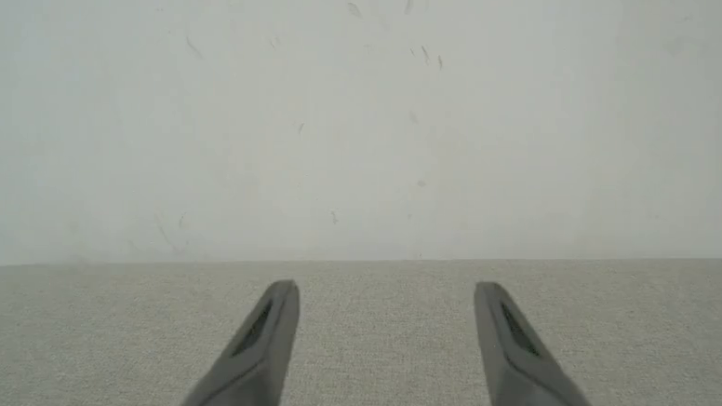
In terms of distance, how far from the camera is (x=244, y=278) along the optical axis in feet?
1.605

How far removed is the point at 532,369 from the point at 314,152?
0.553 metres

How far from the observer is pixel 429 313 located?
1.298 ft

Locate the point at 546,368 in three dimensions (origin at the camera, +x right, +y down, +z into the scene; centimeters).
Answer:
(3.3, 2.9, 7.7)

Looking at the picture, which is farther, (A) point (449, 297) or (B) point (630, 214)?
(B) point (630, 214)

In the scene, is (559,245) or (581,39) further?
(559,245)

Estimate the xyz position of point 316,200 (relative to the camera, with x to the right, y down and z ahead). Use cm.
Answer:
(-6.2, -0.2, 64.5)

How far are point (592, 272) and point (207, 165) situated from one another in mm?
499

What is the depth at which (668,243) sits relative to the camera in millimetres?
601

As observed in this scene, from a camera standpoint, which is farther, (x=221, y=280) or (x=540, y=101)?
(x=540, y=101)

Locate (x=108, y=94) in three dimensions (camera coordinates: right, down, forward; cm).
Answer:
(-32.7, -13.9, 61.9)

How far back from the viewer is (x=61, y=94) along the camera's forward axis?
2.063ft

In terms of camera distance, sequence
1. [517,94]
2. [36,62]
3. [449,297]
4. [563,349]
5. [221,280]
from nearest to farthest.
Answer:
1. [563,349]
2. [449,297]
3. [221,280]
4. [517,94]
5. [36,62]

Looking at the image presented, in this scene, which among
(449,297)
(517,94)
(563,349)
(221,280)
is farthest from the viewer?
(517,94)

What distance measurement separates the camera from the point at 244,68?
0.581m

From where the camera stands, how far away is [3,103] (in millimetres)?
646

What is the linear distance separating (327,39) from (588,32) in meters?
0.295

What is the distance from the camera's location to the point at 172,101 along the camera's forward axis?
611mm

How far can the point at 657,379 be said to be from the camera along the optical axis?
30.1 centimetres

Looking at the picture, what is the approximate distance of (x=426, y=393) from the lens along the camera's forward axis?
30.4 cm

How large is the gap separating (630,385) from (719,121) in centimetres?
40.3

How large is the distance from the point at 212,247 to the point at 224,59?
0.276 metres

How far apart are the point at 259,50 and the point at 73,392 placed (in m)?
0.406
